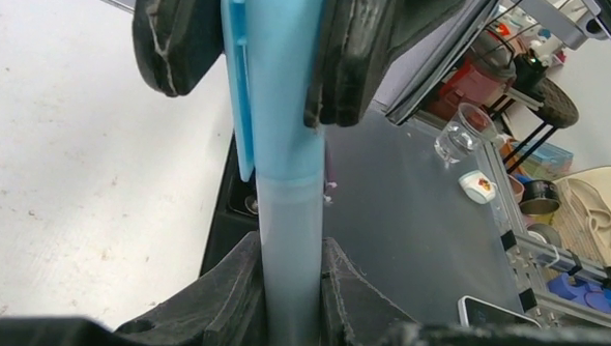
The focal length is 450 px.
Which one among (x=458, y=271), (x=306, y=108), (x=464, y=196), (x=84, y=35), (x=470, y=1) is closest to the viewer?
(x=306, y=108)

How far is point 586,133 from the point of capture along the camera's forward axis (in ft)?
8.625

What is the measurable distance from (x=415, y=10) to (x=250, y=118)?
51mm

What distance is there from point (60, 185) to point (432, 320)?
485 mm

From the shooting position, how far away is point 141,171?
53.6cm

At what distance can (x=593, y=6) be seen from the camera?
1.710 feet

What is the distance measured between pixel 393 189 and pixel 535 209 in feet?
2.613

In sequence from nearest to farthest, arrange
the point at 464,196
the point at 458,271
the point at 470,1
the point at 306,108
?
the point at 306,108 → the point at 458,271 → the point at 470,1 → the point at 464,196

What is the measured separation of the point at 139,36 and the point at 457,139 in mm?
861

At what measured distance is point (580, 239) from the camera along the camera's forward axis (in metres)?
1.275

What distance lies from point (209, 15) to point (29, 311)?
411 millimetres

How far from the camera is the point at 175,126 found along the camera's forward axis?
608mm

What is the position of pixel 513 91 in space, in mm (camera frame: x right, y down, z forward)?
(637, -249, 1374)

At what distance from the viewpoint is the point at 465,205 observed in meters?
0.815

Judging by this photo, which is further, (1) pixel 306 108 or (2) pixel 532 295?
(2) pixel 532 295

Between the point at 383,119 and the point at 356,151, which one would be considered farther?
the point at 383,119

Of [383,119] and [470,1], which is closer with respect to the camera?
[470,1]

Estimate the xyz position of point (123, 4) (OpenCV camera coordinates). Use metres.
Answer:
(-0.292, -0.270, 0.731)

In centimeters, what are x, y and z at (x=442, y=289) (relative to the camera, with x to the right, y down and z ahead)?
(20.0, 17.0, 64.3)

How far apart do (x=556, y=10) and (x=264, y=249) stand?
793mm

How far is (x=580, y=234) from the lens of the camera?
1.289m

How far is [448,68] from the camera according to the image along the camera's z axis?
31.52 inches

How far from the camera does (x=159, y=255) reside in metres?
0.476
